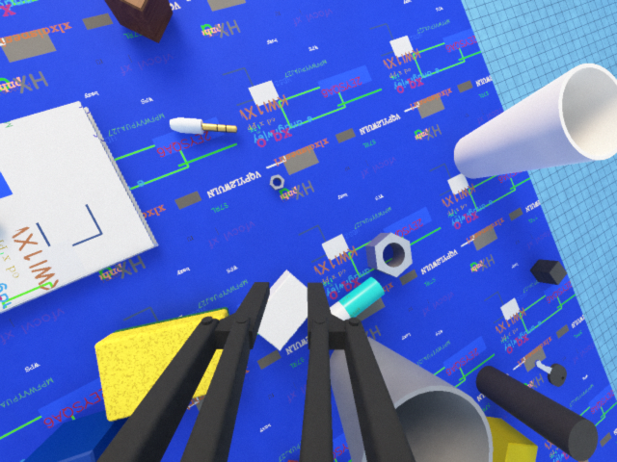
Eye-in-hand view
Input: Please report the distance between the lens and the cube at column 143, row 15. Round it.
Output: The cube at column 143, row 15 appears at a camera distance of 18 cm.
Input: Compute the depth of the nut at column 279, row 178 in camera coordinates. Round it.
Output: From where the picture was taken, the nut at column 279, row 178 is about 22 cm away.
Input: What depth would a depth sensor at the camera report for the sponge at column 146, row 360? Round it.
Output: The sponge at column 146, row 360 appears at a camera distance of 18 cm.
